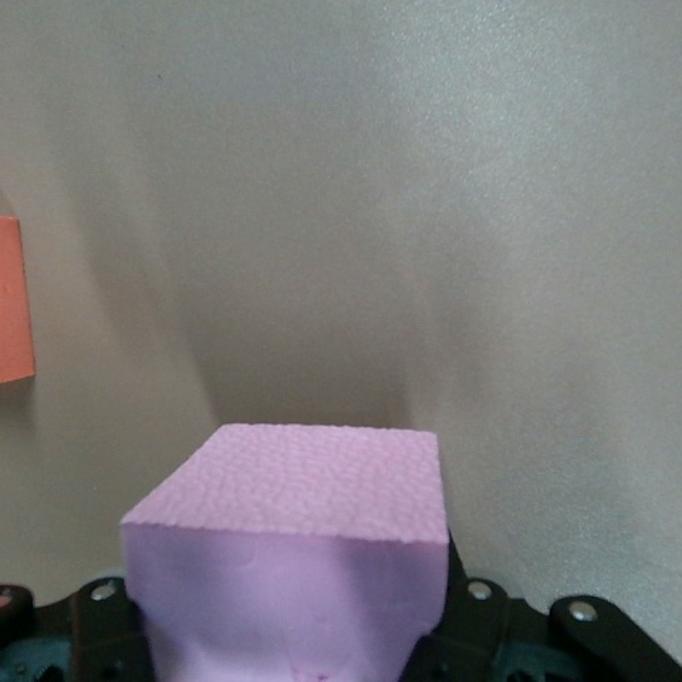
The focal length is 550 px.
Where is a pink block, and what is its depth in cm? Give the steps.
Location: (286, 554)
Opposite edges: (125, 553), (446, 553)
Span in pixels = 446 - 125 = 321 px
Actual span ≈ 6.0 cm
Distance from the camera = focal length · actual span / span in pixels = 550 · 6.0 / 321 = 10.3 cm
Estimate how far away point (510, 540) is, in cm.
19.2
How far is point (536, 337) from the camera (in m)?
0.180
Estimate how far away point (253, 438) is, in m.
0.146
